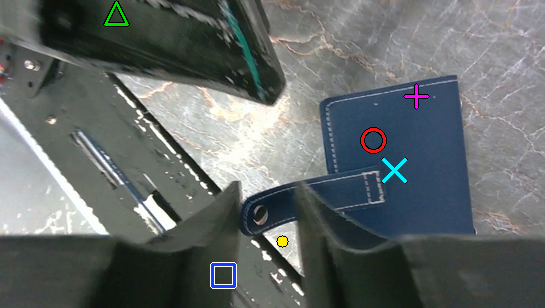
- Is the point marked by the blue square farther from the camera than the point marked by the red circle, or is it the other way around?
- The point marked by the red circle, it's more distant.
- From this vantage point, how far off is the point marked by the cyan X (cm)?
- Estimated at 15.6cm.
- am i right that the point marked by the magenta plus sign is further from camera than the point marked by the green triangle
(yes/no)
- Yes
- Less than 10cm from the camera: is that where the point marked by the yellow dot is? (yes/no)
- No
